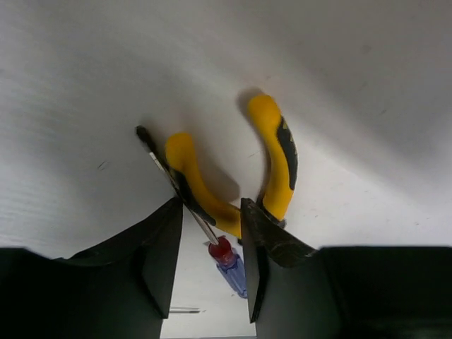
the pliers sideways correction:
0.6 centimetres to the right.
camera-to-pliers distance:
14.8 centimetres.
